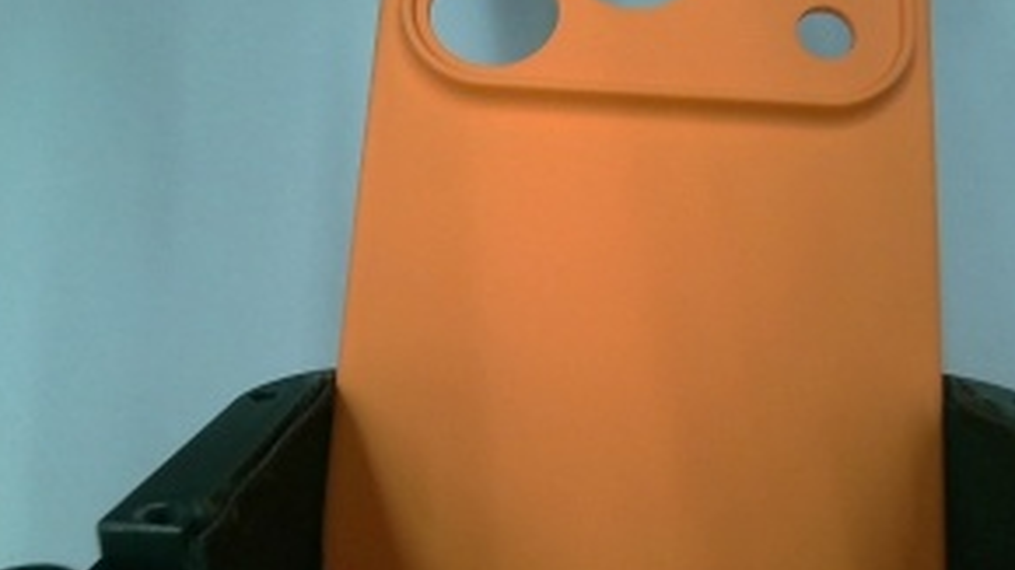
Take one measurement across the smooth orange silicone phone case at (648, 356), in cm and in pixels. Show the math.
Real size ≈ 6.4 cm
Edge pixels: (344, 356), (936, 356)
Size in pixels = 936 − 344 = 592 px
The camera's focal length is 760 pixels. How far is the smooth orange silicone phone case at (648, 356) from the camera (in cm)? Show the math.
Distance = focal length × real size ÷ size in pixels = 760 × 6.4 ÷ 592 = 8.2 cm
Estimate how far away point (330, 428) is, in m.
0.081
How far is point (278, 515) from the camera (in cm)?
7.0
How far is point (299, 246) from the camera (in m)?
0.173
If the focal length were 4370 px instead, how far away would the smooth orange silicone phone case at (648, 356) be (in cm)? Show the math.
Distance = focal length × real size ÷ size in pixels = 4370 × 6.4 ÷ 592 = 47.2 cm
